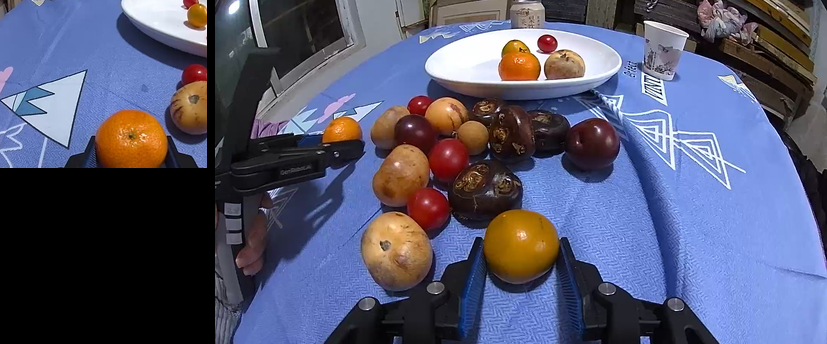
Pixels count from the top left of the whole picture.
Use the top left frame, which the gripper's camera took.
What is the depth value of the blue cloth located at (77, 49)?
Around 9.0 in.

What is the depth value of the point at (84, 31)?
Around 10.3 in.

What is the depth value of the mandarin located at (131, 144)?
Around 3.4 in.

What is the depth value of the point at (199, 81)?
Around 4.8 in.

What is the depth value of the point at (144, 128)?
Around 3.7 in.

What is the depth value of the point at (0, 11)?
Around 47.0 in.

